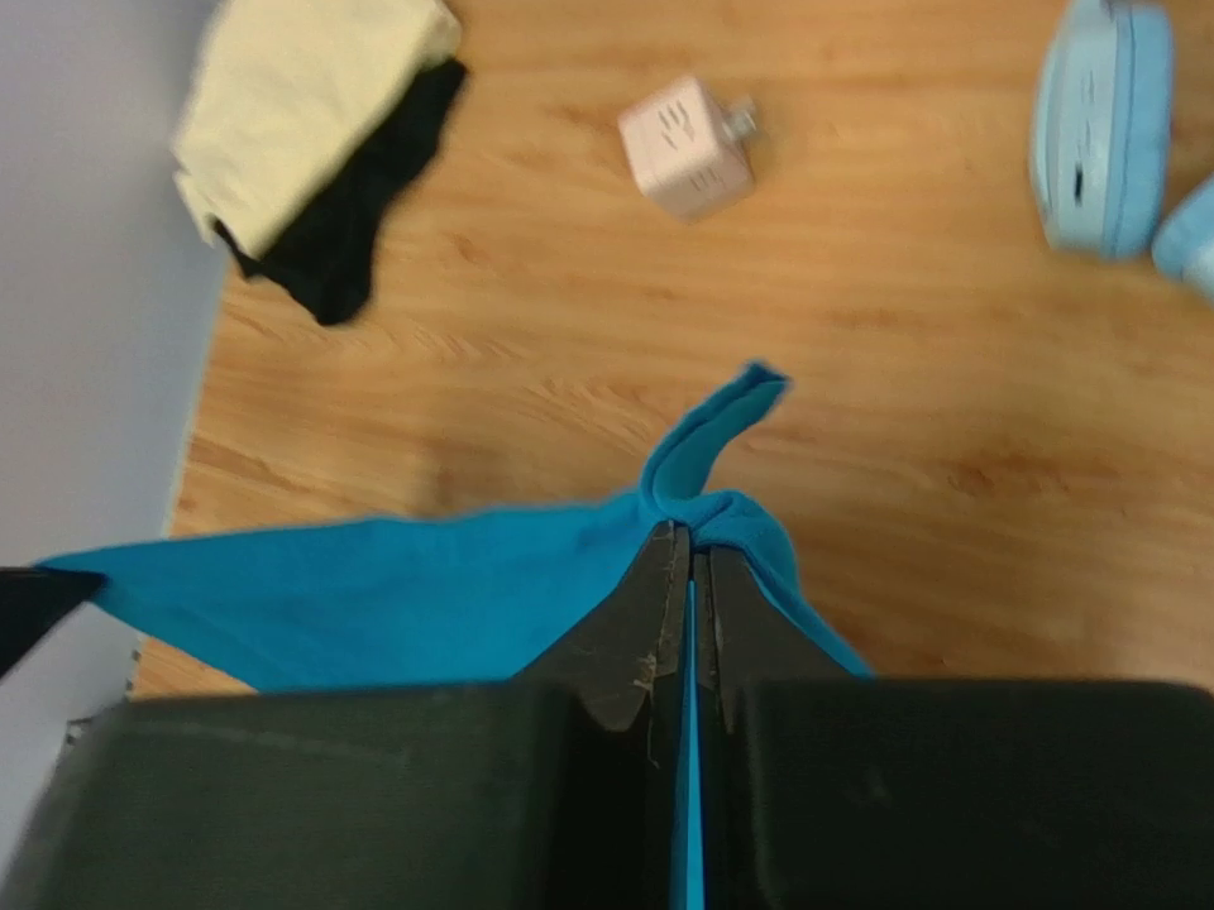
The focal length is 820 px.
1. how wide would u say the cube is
~8.4 centimeters
